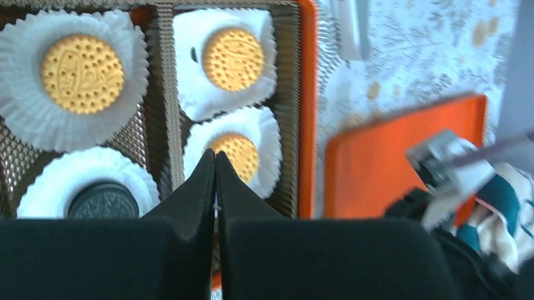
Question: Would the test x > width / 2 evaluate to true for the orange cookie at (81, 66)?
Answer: no

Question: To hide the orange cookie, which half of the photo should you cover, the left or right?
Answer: left

